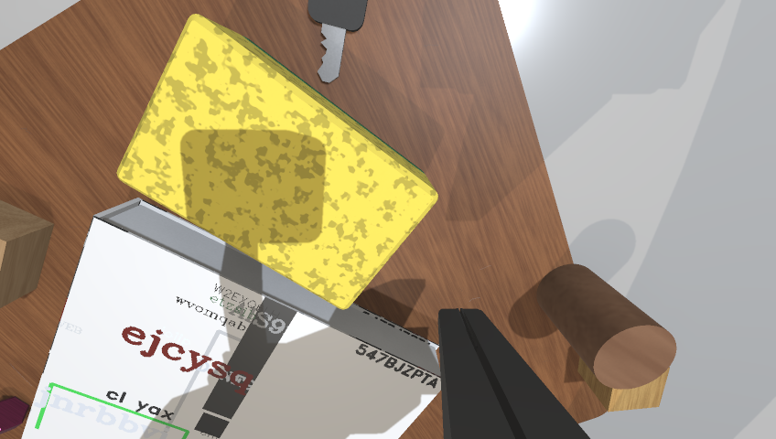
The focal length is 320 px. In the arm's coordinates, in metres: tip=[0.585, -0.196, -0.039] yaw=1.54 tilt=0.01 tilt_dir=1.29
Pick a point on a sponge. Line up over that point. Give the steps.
Sponge: at (273, 165)
Spot straight below the gripper: (438, 258)
Gap right in the image: about -0.062 m
Gap up in the image: about 0.052 m
Image right, in the arm's axes = (cos(yaw), sin(yaw)) = (cos(1.54), sin(1.54)) = (0.031, 1.000)
Image up, in the arm's axes = (-sin(yaw), cos(yaw)) = (-1.000, 0.031)
Move = gap right * image right + gap up * image up = -0.062 * (0.031, 1.000) + 0.052 * (-1.000, 0.031) = (-0.054, -0.060) m
New position = tip + move = (0.585, -0.196) + (-0.054, -0.060) = (0.531, -0.256) m
Distance to move = sqrt((-0.054)^2 + (-0.060)^2) = 0.081 m
Lined up before moving (within 0.02 m)? 0.081 >= 0.02, so no
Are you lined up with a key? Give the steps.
Key: at (336, 29)
Spot straight below the gripper: (438, 258)
Gap right in the image: about -0.044 m
Gap up in the image: about 0.096 m
Image right, in the arm's axes = (cos(yaw), sin(yaw)) = (cos(1.54), sin(1.54)) = (0.031, 1.000)
Image up, in the arm's axes = (-sin(yaw), cos(yaw)) = (-1.000, 0.031)
Move = gap right * image right + gap up * image up = -0.044 * (0.031, 1.000) + 0.096 * (-1.000, 0.031) = (-0.097, -0.041) m
New position = tip + move = (0.585, -0.196) + (-0.097, -0.041) = (0.488, -0.237) m
Distance to move = sqrt((-0.097)^2 + (-0.041)^2) = 0.105 m
Lined up (within 0.02 m)? 0.105 >= 0.02, so no
